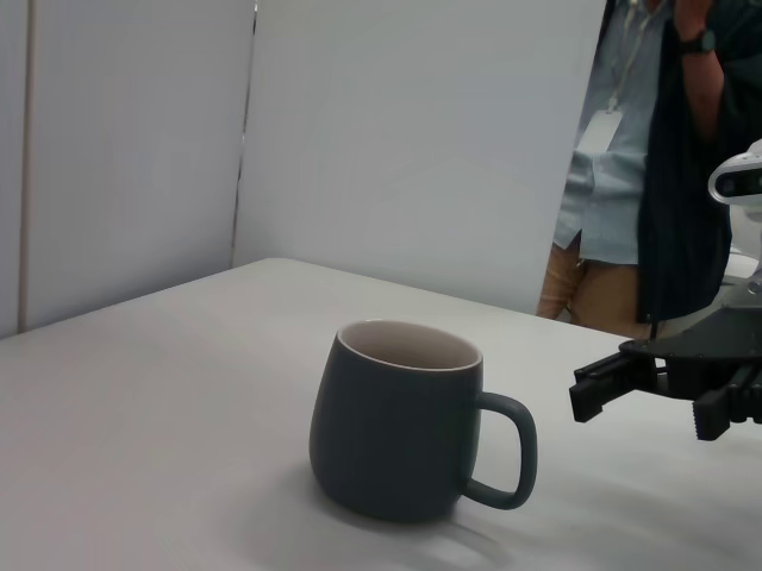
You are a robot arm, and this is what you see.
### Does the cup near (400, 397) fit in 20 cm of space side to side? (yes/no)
Yes.

